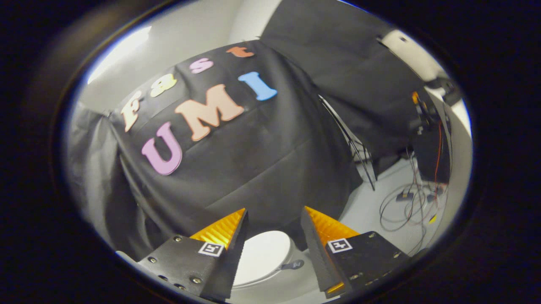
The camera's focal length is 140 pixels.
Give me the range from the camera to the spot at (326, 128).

Close to 37.3 inches.

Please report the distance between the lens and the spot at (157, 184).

26.8 inches.

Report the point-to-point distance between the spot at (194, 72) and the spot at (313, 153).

I'd say 45.6 inches.

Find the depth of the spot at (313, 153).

Somewhere near 34.2 inches.

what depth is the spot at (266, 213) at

31.5 inches.

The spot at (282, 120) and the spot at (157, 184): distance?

Around 39.0 inches.

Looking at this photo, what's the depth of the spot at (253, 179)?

31.6 inches or so.

